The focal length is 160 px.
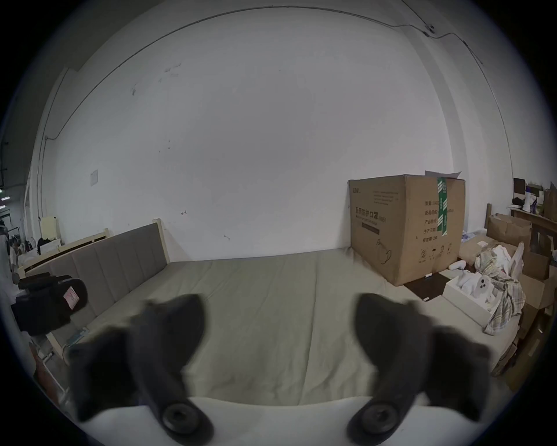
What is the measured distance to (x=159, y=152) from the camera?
3.433 ft

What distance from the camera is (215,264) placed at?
109.7cm

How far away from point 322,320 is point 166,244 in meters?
1.304

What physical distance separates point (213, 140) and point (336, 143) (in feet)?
2.921

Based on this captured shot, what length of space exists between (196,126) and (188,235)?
86.0 centimetres

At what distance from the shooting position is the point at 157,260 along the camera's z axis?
103.0cm

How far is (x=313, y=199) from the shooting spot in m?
1.132

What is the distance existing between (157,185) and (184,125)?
1.752 ft

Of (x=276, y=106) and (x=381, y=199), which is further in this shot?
(x=276, y=106)

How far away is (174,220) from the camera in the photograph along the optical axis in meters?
1.152

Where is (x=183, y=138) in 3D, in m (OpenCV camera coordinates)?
(-0.738, -0.657, 1.036)

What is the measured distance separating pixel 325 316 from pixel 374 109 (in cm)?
146.8

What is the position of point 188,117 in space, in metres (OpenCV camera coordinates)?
(-0.709, -0.836, 1.003)

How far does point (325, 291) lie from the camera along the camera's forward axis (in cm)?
67.7

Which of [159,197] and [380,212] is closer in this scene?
[380,212]

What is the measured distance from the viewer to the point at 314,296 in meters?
0.652

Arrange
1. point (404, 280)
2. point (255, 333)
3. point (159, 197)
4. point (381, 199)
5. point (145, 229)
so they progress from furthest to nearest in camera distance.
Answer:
point (159, 197) > point (145, 229) > point (381, 199) > point (404, 280) > point (255, 333)

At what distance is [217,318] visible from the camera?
550mm

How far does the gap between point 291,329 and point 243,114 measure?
1.300 m

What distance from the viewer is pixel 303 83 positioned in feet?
3.139

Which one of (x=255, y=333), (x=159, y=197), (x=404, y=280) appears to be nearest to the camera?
(x=255, y=333)

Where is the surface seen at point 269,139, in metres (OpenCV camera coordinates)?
(-0.065, -0.583, 1.054)

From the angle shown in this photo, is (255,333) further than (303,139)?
No
